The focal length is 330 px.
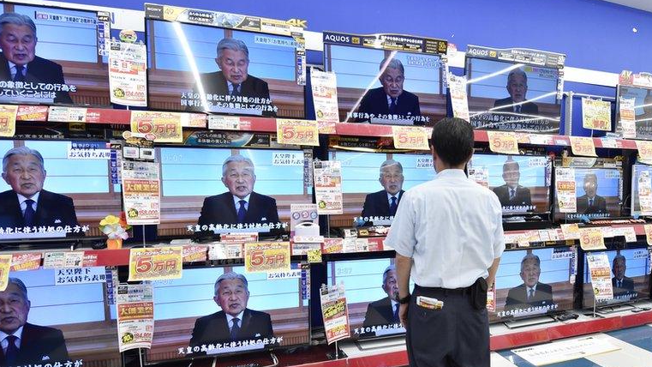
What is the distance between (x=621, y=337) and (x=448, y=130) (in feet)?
7.71

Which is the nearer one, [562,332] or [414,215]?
[414,215]

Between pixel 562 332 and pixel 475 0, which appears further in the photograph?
pixel 475 0

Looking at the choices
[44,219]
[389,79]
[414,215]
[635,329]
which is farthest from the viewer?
[635,329]

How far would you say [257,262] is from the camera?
5.44 ft

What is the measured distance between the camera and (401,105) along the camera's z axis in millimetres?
1966

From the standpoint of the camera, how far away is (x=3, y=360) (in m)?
1.62

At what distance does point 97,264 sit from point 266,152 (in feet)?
2.97

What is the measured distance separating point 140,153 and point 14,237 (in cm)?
62

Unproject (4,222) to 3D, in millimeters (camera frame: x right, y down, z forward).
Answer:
(-1382, 168, 1570)

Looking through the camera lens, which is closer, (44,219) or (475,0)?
(44,219)

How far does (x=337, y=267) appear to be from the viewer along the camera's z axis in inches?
75.0

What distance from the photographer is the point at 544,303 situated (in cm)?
224

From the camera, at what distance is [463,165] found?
123cm

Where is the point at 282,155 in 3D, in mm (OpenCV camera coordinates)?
(-230, -153, 1853)

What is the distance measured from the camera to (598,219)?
234 centimetres

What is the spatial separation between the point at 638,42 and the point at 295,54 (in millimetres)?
3513

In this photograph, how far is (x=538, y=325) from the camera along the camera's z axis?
219cm

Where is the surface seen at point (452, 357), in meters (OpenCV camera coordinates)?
(0.46, 0.62, 1.17)

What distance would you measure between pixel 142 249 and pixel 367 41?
1.60 metres

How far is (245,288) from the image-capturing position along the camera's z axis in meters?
1.82

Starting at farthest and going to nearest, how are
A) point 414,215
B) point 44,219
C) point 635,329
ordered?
1. point 635,329
2. point 44,219
3. point 414,215

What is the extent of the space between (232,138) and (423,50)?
1.26 meters
